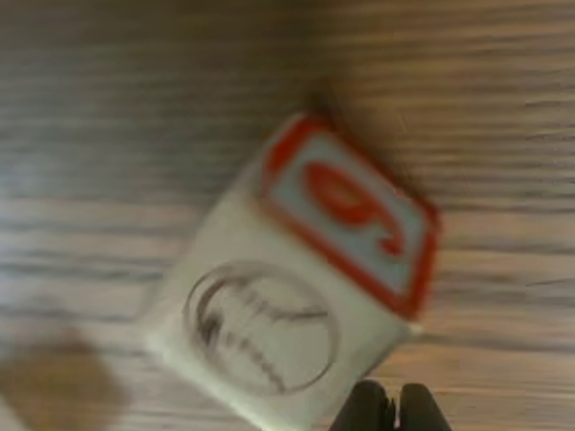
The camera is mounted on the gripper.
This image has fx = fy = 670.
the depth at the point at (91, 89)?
11.7 cm
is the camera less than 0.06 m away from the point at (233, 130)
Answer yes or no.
no
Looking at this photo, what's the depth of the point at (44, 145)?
12.6 cm
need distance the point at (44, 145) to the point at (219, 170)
3.3 cm
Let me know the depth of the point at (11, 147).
12.8 cm
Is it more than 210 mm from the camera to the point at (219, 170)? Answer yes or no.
no
